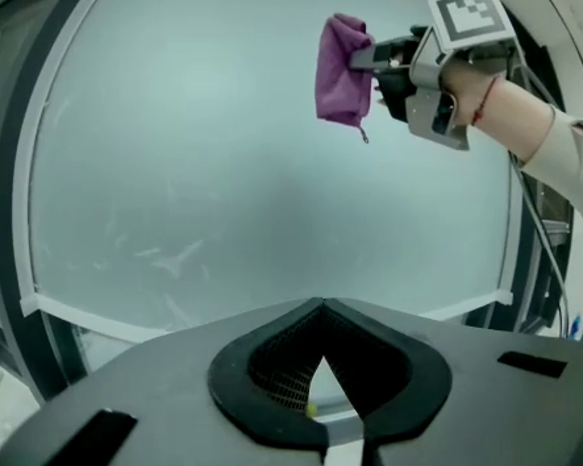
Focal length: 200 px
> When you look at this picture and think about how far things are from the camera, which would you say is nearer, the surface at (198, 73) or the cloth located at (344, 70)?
the cloth located at (344, 70)
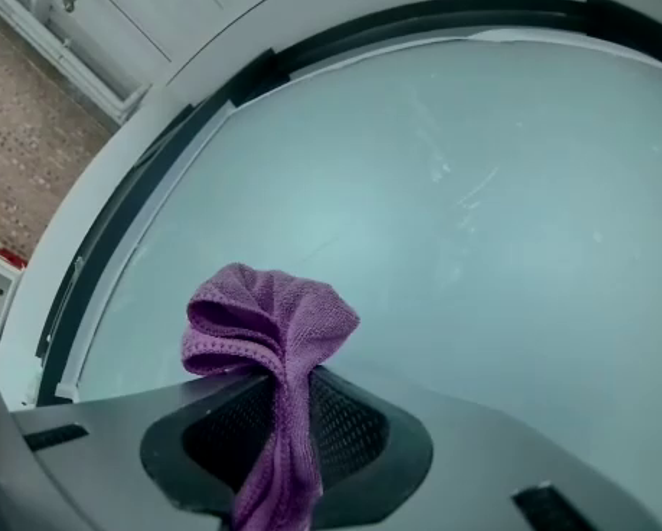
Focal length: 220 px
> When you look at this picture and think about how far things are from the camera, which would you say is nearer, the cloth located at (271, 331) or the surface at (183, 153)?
the cloth located at (271, 331)
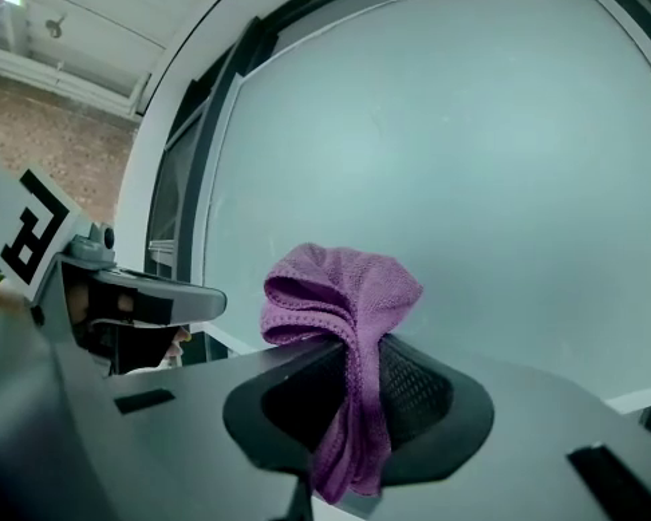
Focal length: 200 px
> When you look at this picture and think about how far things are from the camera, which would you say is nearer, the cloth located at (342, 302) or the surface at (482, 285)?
the cloth located at (342, 302)
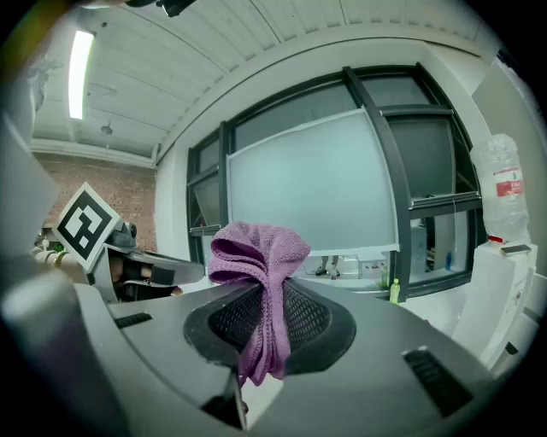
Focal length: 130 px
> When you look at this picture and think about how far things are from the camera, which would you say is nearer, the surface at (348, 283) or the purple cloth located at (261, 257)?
the purple cloth located at (261, 257)
